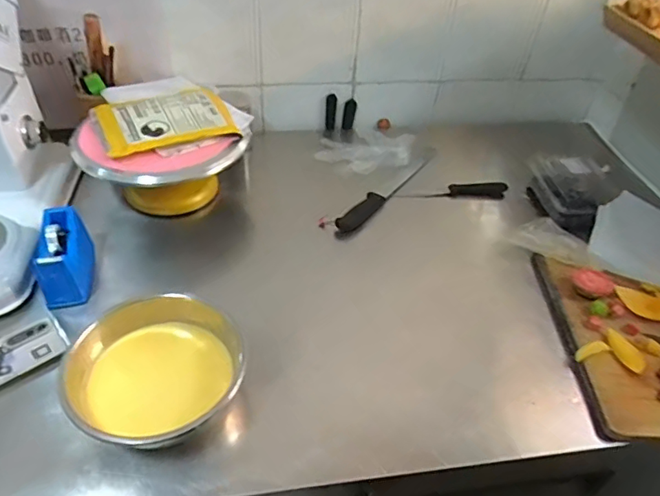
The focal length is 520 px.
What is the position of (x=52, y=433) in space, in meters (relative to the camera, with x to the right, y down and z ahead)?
(-0.335, 0.224, 0.622)

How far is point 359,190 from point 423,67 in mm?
316

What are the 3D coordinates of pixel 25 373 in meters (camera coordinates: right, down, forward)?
(-0.398, 0.164, 0.674)

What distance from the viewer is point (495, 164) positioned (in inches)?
55.85

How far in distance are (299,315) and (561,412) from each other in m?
0.391

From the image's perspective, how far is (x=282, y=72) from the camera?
3.616ft

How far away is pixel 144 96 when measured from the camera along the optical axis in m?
0.955

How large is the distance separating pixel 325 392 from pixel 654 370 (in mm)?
454

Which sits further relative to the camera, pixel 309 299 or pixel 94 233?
pixel 94 233

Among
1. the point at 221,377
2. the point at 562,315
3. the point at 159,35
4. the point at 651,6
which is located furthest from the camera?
the point at 159,35

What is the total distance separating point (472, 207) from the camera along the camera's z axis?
3.351ft

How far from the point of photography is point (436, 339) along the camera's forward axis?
74.2cm

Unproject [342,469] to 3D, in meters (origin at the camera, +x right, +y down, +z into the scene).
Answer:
(0.016, 0.269, 0.627)

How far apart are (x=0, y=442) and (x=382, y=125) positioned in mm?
944

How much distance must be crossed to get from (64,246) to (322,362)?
419 mm

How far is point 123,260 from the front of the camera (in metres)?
0.932

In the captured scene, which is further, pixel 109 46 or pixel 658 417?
pixel 109 46

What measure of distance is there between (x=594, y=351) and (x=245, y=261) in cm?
58.2

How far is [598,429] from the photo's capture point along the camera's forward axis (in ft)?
2.196

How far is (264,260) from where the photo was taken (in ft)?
3.029

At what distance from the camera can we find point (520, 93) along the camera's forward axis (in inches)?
47.02

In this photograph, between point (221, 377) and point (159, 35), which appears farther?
point (159, 35)

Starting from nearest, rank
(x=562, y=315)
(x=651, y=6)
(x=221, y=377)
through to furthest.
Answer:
(x=221, y=377) < (x=562, y=315) < (x=651, y=6)
